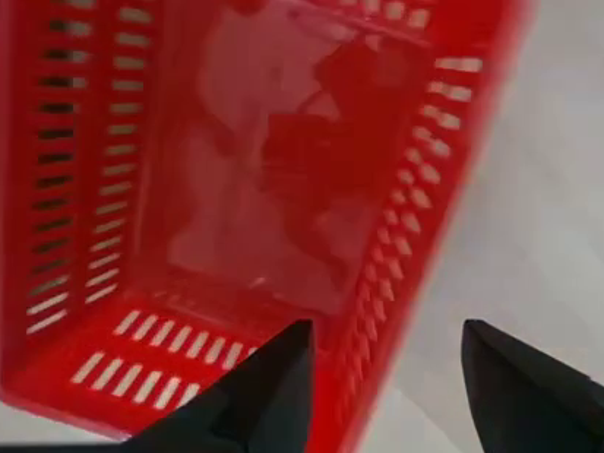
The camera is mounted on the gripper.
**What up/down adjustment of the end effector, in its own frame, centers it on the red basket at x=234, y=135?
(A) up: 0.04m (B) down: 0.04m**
(A) up: 0.04m

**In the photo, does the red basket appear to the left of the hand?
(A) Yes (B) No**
(A) Yes

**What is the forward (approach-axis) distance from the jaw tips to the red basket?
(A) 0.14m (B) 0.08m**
(B) 0.08m

